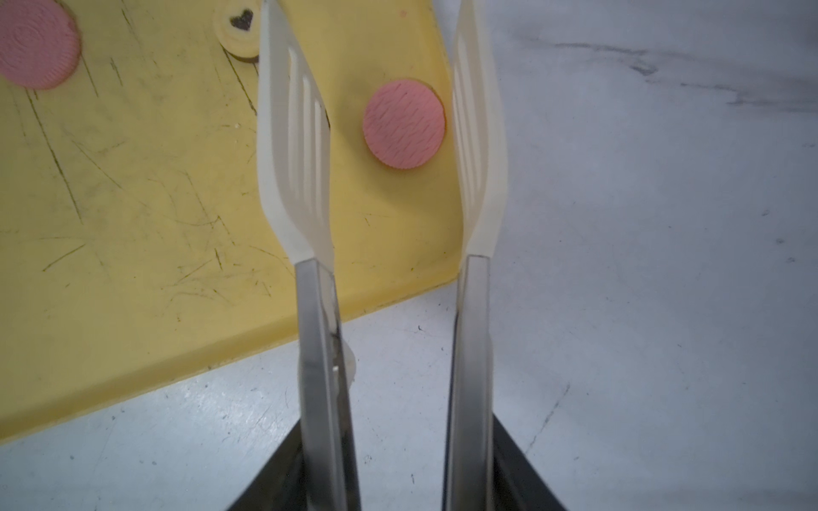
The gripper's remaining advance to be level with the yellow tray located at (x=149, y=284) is 0.060 metres.
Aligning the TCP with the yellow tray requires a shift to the left.
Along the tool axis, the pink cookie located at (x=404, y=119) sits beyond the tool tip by 0.099 metres.
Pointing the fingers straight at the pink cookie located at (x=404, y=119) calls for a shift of 0.002 metres right and 0.080 metres up.
